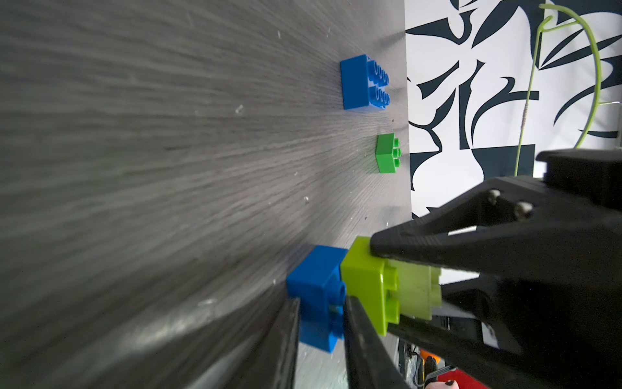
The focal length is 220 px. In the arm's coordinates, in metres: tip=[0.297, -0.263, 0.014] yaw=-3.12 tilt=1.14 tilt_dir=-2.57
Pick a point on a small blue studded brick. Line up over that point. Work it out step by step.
Small blue studded brick: at (314, 280)
Going straight down, the gripper lands at: (309, 308)
Gap right in the image ≈ -0.013 m (measured parallel to the ground, though from here the point appears right of the landing spot)
Gap up in the image ≈ 0.017 m
Image right, in the arm's axes = (cos(yaw), sin(yaw)) = (cos(-3.12), sin(-3.12)) = (-1.000, -0.022)
Image up, in the arm's axes = (-sin(yaw), cos(yaw)) = (0.022, -1.000)
Move = gap right × image right + gap up × image up = -0.013 × (-1.000, -0.022) + 0.017 × (0.022, -1.000) = (0.013, -0.017) m
New position = tip + move = (0.297, -0.263) + (0.013, -0.017) = (0.310, -0.280) m
Length of the move = √(0.013² + (-0.017)²) = 0.021 m
Lined up before the move (within 0.02 m)? 0.021 ≥ 0.02, so no
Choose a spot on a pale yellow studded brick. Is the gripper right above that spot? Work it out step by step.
Pale yellow studded brick: at (418, 286)
Going straight down, the gripper lands at: (309, 308)
Gap right in the image ≈ 0.021 m
Gap up in the image ≈ 0.010 m
Image right, in the arm's axes = (cos(yaw), sin(yaw)) = (cos(-3.12), sin(-3.12)) = (-1.000, -0.022)
Image up, in the arm's axes = (-sin(yaw), cos(yaw)) = (0.022, -1.000)
Move = gap right × image right + gap up × image up = 0.021 × (-1.000, -0.022) + 0.010 × (0.022, -1.000) = (-0.021, -0.010) m
New position = tip + move = (0.297, -0.263) + (-0.021, -0.010) = (0.276, -0.273) m
Length of the move = √((-0.021)² + (-0.010)²) = 0.023 m
Lined up (within 0.02 m)? 0.023 ≥ 0.02, so no
